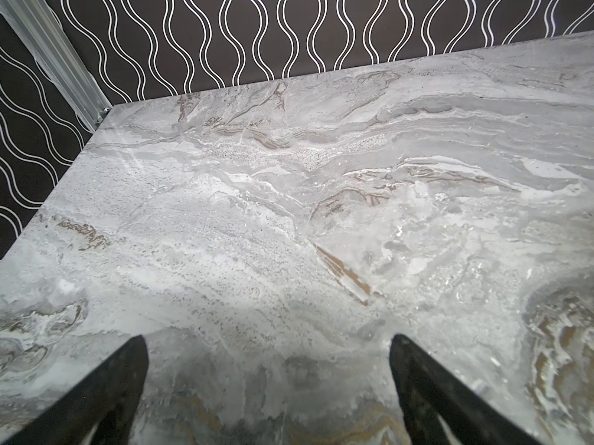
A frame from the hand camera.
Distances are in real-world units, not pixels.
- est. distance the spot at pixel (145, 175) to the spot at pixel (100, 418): 229 millimetres.
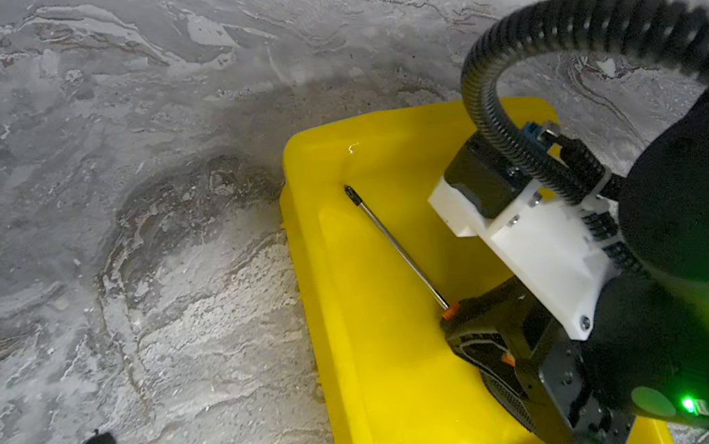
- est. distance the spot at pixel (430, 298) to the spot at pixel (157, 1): 263 millimetres.
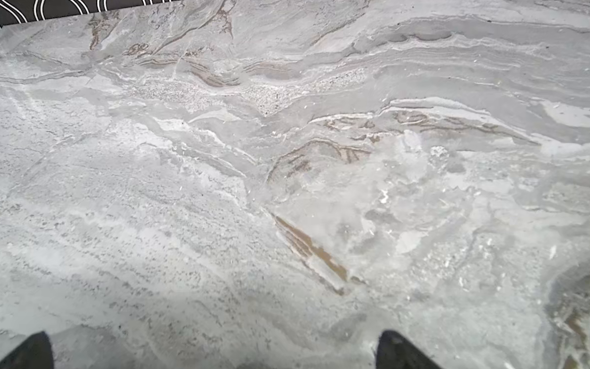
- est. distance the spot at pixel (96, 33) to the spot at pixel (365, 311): 332 millimetres.
